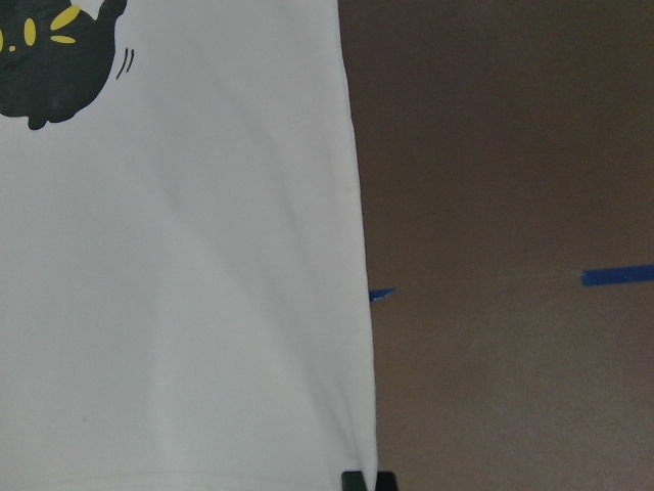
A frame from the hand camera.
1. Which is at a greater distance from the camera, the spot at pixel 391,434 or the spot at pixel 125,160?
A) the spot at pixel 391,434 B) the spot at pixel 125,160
A) the spot at pixel 391,434
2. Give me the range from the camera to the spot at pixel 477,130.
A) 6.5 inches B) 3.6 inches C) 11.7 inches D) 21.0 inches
C) 11.7 inches
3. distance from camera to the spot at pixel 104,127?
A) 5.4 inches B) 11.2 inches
B) 11.2 inches
